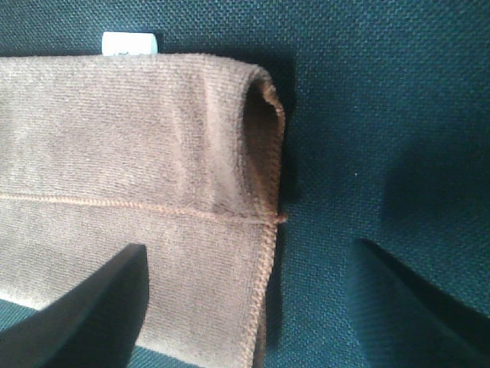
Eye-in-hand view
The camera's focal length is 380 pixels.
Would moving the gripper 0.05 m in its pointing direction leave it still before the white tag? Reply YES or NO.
YES
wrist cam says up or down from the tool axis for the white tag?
up
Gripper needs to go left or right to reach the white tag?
left
